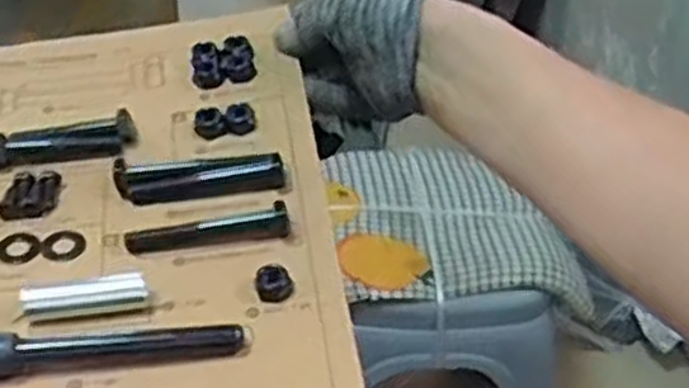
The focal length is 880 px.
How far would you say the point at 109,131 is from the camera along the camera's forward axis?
46.6cm

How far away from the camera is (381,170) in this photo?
1163 millimetres

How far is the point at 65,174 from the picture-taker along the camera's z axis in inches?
17.84

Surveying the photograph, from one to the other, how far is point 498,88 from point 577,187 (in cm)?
6.2

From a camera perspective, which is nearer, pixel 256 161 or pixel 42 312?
pixel 42 312

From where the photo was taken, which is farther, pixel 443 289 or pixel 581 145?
pixel 443 289

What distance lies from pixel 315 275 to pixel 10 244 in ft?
0.466

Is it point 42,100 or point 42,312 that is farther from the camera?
point 42,100

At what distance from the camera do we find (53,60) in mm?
532

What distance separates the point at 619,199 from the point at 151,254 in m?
0.213

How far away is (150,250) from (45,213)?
0.057 metres

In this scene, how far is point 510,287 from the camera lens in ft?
3.274

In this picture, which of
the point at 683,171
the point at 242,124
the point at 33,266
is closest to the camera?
the point at 683,171

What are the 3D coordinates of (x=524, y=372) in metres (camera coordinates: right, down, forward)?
(0.226, 0.223, 1.076)

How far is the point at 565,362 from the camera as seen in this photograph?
1.461m

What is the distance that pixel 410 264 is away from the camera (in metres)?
1.003

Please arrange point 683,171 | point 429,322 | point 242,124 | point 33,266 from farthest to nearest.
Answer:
point 429,322 → point 242,124 → point 33,266 → point 683,171

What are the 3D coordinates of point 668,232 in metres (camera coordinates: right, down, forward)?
(0.135, 0.016, 0.359)

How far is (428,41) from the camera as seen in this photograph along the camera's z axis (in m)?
0.442

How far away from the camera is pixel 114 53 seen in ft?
1.744

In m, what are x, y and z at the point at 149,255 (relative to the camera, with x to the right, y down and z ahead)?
(-0.089, 0.029, 0.416)

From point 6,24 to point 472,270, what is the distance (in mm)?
564

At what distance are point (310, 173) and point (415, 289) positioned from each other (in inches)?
22.18
